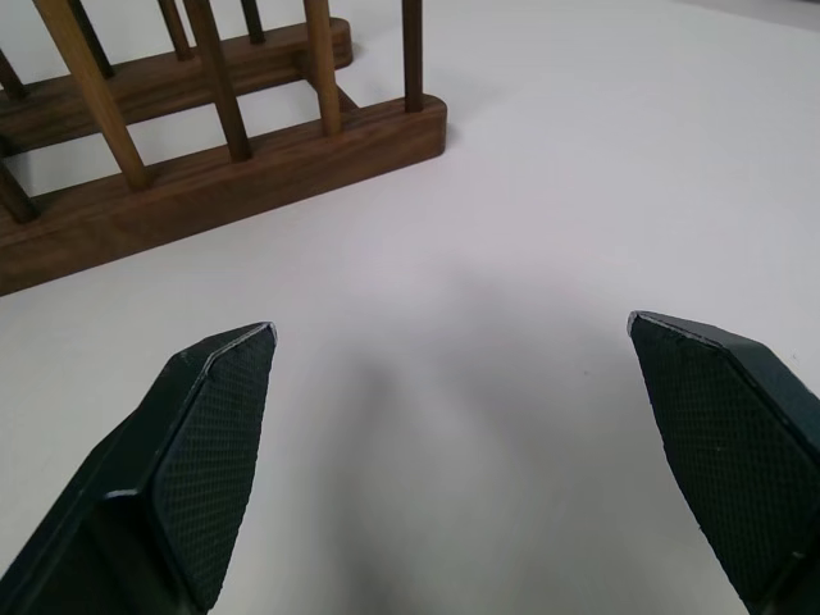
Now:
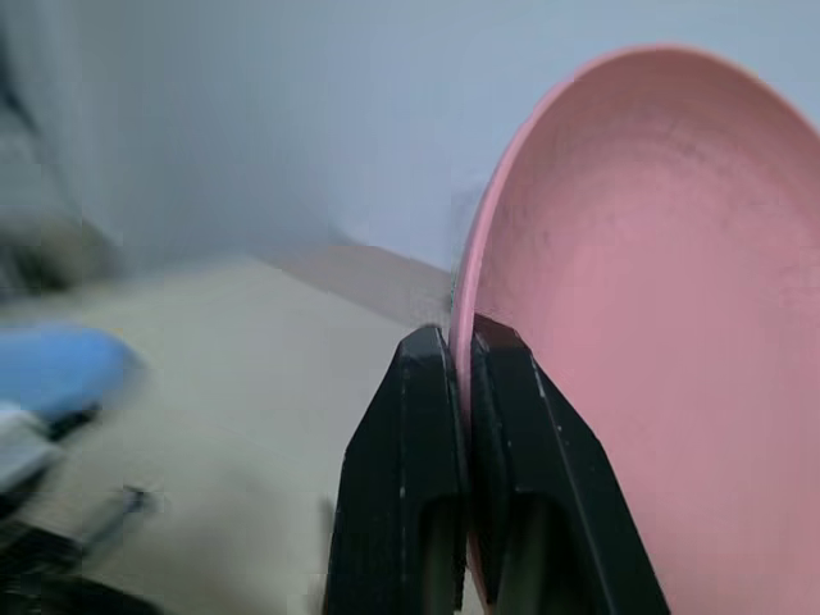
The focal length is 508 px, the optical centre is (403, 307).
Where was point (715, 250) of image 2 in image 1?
out of view
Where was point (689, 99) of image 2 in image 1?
out of view
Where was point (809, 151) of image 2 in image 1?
out of view
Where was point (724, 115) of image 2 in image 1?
out of view
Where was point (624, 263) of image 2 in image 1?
out of view
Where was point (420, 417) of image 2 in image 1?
on the gripper
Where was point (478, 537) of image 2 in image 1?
on the gripper
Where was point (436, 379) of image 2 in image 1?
on the gripper
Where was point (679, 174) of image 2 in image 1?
out of view
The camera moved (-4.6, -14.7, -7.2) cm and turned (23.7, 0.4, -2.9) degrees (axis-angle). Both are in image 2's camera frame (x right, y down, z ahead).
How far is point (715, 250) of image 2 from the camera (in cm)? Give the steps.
In image 1: out of view, so can't triangulate
Depth by eye ≈ 15.9 cm
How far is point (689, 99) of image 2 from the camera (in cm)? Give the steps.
In image 1: out of view, so can't triangulate
Depth by eye ≈ 14.1 cm
